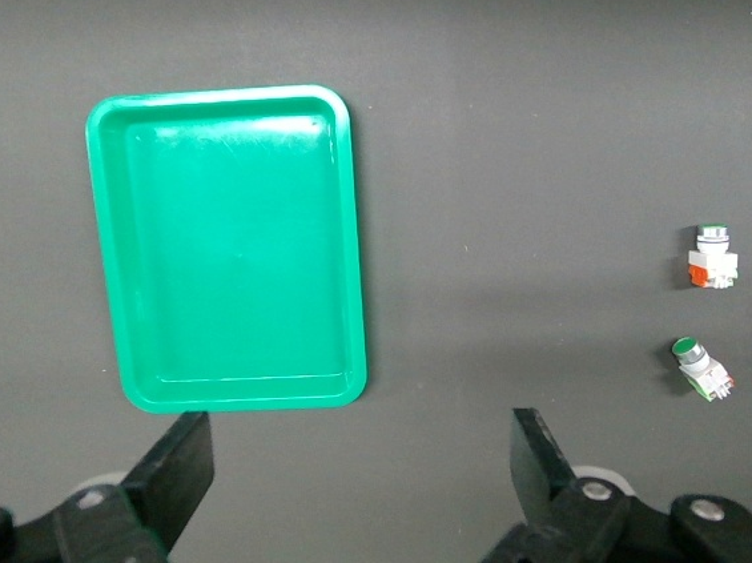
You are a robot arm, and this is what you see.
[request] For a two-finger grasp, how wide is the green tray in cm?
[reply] 26.4
